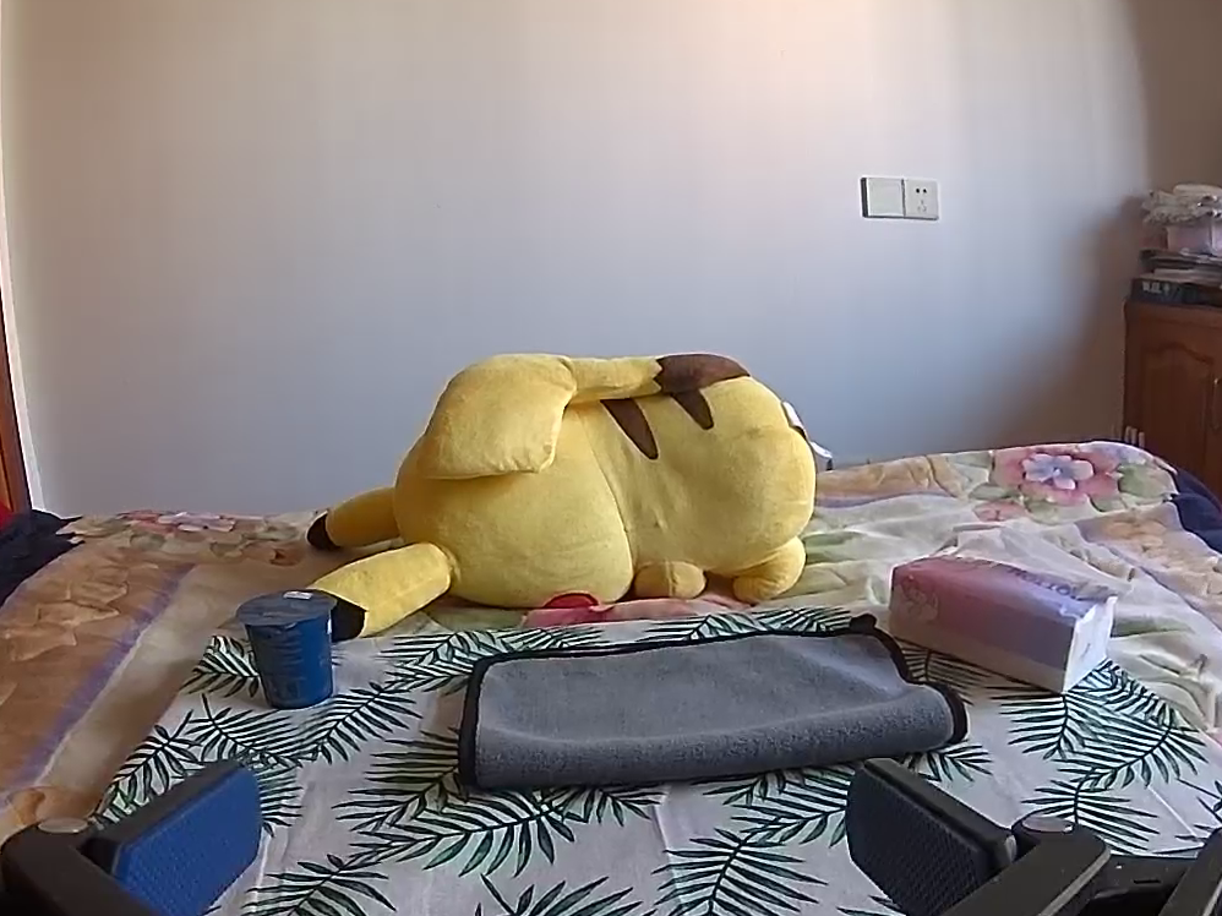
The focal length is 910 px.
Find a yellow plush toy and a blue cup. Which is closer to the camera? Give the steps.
Yellow plush toy: pixel (614, 494), depth ≈ 80.2 cm
Blue cup: pixel (285, 647), depth ≈ 58.1 cm
Depths: 58.1 < 80.2
Closer: blue cup
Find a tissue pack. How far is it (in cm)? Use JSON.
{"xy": [999, 622], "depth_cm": 57.9}
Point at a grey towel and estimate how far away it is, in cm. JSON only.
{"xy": [705, 708], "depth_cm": 55.2}
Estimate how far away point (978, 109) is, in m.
1.63
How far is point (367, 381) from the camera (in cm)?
179.6
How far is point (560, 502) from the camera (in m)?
0.78
